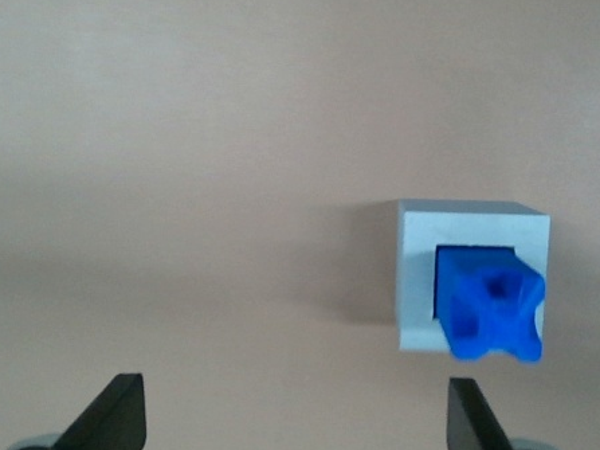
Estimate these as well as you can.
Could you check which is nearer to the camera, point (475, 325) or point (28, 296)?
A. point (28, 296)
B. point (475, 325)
B
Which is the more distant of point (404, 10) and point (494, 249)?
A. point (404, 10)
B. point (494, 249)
A
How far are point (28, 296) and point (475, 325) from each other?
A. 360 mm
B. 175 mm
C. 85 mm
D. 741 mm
A
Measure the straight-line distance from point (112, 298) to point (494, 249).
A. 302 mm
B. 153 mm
A
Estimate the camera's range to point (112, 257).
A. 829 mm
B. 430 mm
B
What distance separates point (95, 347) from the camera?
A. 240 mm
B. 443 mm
B
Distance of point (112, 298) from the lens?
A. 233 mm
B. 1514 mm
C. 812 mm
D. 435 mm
D
